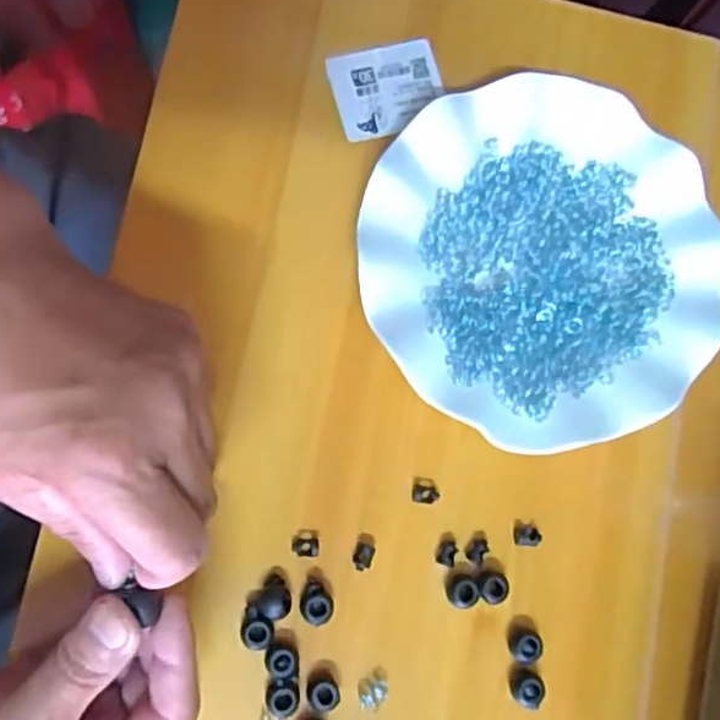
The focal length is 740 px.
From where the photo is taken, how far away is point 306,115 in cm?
39.2

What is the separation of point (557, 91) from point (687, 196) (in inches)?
3.41

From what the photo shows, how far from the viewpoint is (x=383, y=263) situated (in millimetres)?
363

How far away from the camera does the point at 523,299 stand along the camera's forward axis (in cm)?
37.6

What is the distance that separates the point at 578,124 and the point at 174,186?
0.694 ft

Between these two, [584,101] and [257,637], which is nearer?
[257,637]

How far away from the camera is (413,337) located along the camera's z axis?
36.2cm

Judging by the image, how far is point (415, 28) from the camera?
41.5cm

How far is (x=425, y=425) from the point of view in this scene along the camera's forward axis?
366 mm

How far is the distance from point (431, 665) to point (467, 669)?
0.017 metres

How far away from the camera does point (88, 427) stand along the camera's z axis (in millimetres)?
210

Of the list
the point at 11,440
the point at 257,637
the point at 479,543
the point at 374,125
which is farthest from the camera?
the point at 374,125

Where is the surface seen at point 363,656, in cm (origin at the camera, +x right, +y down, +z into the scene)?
(0.1, 14.0, 34.3)

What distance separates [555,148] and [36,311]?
0.928 feet

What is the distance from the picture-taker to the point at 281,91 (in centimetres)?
38.9

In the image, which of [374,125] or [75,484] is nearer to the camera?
[75,484]

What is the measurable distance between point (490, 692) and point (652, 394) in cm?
16.3

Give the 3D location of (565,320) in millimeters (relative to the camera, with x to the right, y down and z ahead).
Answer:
(101, -19, 379)

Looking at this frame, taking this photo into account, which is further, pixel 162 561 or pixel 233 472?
pixel 233 472

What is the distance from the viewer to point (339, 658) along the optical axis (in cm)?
34.0

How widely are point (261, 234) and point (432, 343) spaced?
0.104 metres

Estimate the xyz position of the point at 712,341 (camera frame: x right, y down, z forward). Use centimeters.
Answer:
(17.0, -0.9, 37.5)

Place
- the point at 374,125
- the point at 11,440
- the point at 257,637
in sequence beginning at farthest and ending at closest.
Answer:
the point at 374,125
the point at 257,637
the point at 11,440
